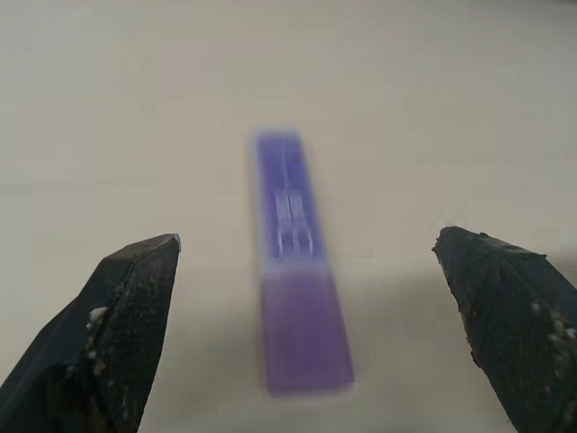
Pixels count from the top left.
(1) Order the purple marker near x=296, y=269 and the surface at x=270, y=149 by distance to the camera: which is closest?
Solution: I'd say the purple marker near x=296, y=269.
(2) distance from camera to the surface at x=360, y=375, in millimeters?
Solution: It's 117 millimeters away.
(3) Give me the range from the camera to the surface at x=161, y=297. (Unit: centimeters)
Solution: It's 8.8 centimeters away.
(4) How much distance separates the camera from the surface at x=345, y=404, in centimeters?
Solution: The surface at x=345, y=404 sits about 11.1 centimeters away.
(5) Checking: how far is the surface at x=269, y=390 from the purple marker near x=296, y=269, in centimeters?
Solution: approx 4.4 centimeters
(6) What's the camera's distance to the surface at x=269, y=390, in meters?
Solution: Roughly 0.114 meters from the viewpoint.
